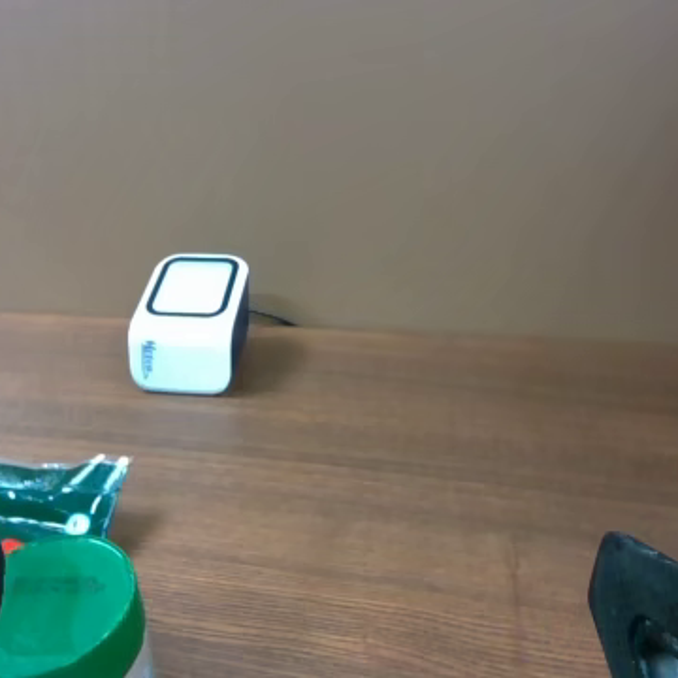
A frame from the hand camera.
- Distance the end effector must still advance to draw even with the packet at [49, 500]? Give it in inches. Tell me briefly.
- That'd be 8.6 in.
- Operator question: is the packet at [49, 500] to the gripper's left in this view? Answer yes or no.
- yes
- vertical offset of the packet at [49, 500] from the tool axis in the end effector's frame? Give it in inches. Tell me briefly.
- You'd move 6.6 in down.
